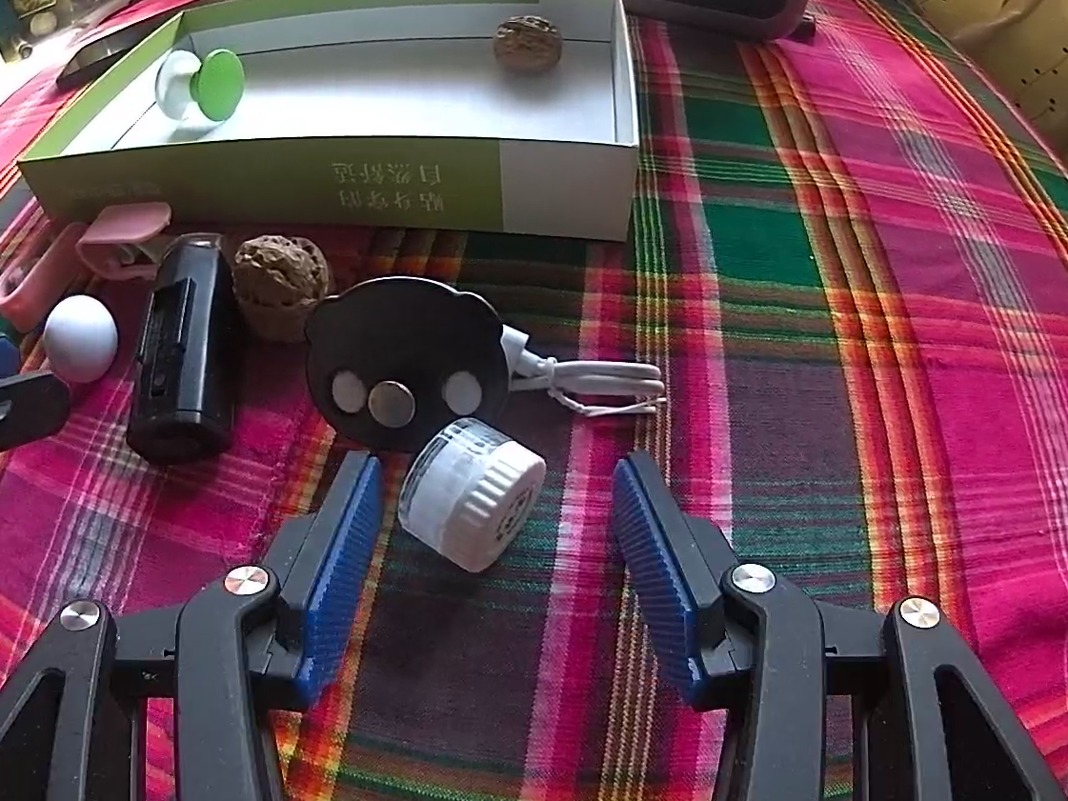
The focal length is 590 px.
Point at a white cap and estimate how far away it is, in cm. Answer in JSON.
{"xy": [473, 486], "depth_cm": 10.1}
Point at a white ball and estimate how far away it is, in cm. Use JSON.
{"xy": [81, 330], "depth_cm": 14.2}
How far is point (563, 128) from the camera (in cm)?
21.3
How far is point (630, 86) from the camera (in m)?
0.168
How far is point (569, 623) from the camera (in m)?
0.108
